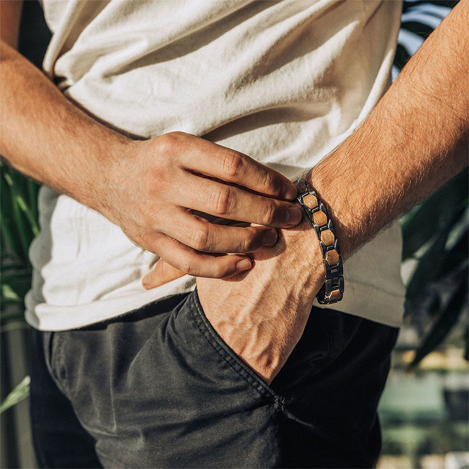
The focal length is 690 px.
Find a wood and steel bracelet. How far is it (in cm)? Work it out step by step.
Position in the image: (325, 243)
Opposite edges: (303, 180), (339, 301)
Size in the image = sqrt((339 - 303)^2 + (301 - 180)^2) = 126 px
Actual size ≈ 8.0 cm
Depth = focal length * actual size / size in the image = 690 * 8.0 / 126 = 43.8 cm
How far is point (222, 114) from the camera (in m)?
0.50
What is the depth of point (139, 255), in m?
0.51
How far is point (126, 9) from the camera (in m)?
0.52
